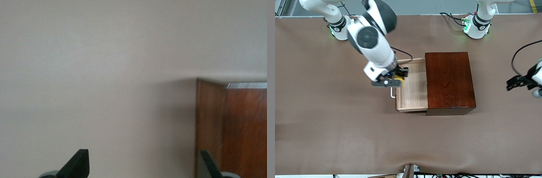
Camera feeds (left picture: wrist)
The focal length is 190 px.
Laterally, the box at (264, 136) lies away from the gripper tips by twenty-one centimetres right.
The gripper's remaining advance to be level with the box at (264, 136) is seventeen centimetres.
